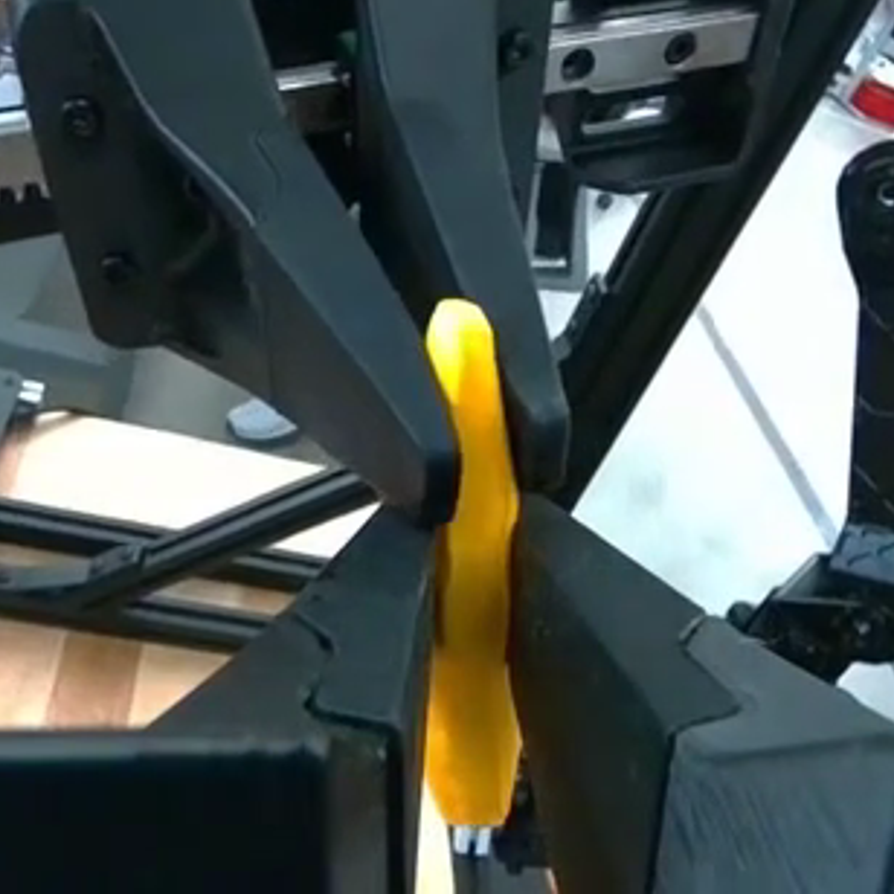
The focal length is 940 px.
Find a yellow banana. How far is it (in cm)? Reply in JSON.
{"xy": [460, 573], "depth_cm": 9.8}
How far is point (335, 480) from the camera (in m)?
0.501
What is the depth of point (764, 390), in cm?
314.2
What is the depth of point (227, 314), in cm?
13.1
